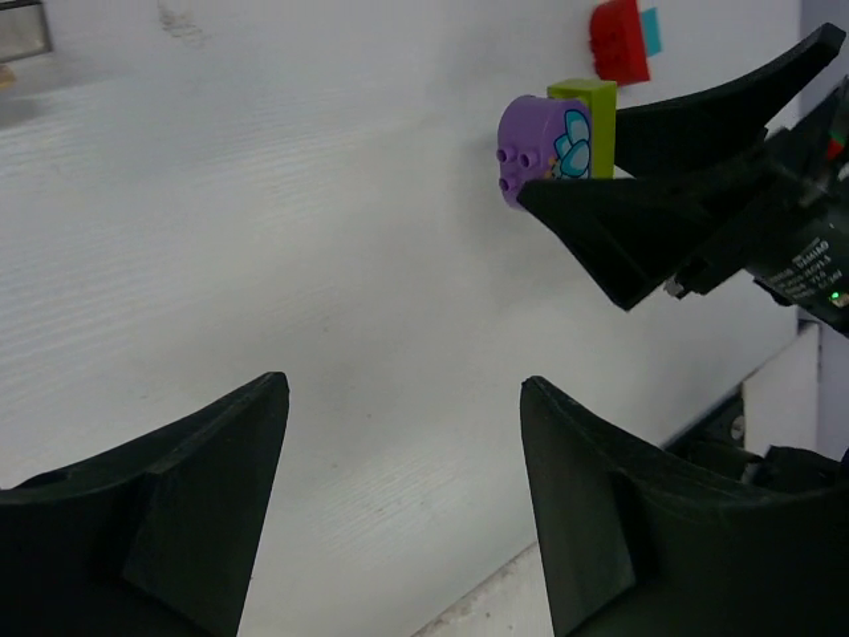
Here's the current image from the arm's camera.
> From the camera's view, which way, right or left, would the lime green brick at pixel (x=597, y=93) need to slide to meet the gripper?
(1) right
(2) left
(2) left
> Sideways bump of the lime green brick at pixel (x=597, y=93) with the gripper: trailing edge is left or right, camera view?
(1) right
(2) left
(2) left
